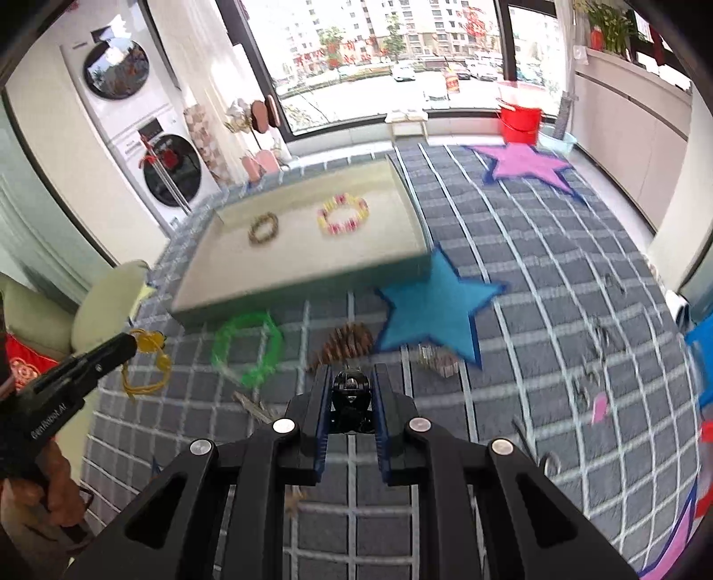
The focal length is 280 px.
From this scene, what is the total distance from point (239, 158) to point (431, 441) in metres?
2.126

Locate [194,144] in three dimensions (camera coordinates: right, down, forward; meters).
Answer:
(-1.053, -1.088, 1.416)

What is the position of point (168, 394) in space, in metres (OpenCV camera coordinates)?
(-0.198, 0.098, 0.241)

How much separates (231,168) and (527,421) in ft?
7.118

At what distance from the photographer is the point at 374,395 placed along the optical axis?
0.099 meters

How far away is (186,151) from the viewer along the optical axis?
4.453ft

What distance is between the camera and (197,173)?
1.488 meters

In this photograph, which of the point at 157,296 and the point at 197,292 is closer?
the point at 197,292

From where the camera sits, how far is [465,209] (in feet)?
0.956

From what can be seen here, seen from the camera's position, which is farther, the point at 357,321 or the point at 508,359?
the point at 357,321

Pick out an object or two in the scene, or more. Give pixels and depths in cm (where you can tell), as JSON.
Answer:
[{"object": "brown coiled hair tie", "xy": [346, 344]}, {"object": "yellow cord bracelet", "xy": [145, 366]}, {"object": "small metal charm", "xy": [439, 362], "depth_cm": 19.9}, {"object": "green bangle", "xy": [247, 353]}, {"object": "small black ornament", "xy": [351, 391], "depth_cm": 10.4}]

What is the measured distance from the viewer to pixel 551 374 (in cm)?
16.4

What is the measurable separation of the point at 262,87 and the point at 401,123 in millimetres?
1050

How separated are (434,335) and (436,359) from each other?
0.070 feet

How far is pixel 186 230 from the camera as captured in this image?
0.450 m

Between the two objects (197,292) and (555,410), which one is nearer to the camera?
(555,410)

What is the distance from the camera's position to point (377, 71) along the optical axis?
1.385 meters

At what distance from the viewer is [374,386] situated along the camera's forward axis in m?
0.102
